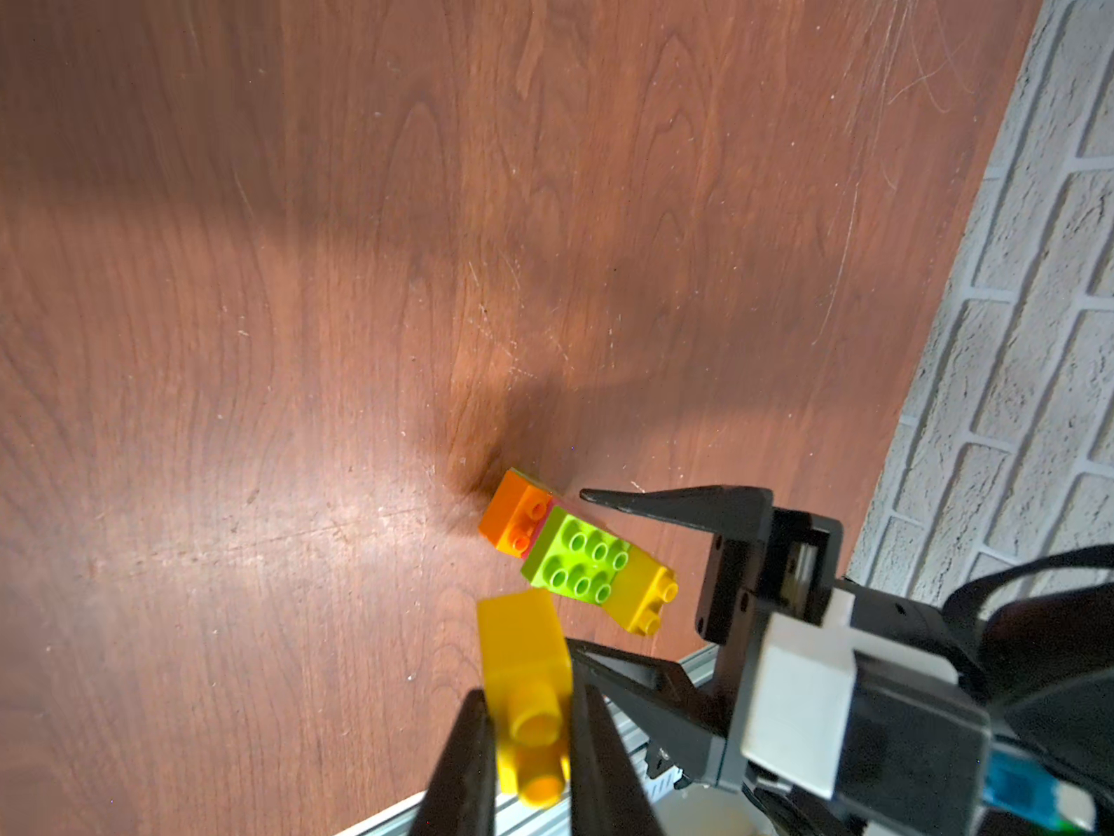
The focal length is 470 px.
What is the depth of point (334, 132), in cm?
17.2
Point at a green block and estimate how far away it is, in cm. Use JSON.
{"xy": [574, 556], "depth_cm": 20.7}
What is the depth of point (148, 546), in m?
0.179
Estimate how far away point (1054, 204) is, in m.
0.486
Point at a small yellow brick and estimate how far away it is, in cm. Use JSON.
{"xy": [524, 686], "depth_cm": 7.9}
